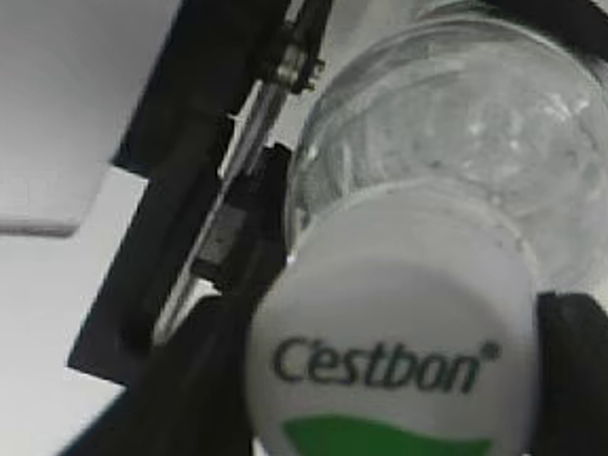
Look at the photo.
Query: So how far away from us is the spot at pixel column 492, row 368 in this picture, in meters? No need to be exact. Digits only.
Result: 0.10
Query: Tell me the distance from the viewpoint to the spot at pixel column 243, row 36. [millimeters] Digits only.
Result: 181
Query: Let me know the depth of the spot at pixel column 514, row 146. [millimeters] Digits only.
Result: 166
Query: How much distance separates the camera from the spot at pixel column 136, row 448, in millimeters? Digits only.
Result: 89
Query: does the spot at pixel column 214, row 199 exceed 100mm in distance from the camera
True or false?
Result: true
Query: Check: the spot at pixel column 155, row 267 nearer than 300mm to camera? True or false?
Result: true
